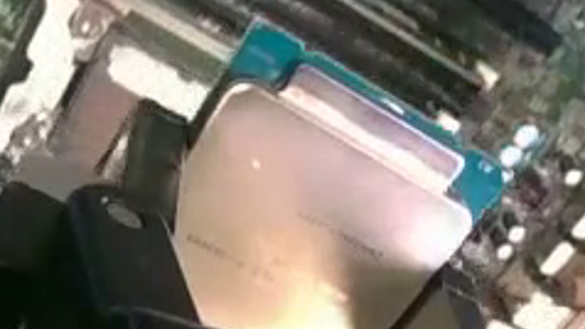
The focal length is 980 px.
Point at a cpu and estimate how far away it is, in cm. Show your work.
Location: (303, 234)
Endpoints: (189, 149), (416, 291)
Apparent size = √((416 - 189)² + (291 - 149)²) = 268 px
Physical size ≈ 3.9 cm
Depth = focal length × physical size / apparent size = 980 × 3.9 / 268 = 14.3 cm
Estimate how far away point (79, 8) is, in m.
0.315
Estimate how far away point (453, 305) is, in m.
0.142
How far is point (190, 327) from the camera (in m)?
0.093
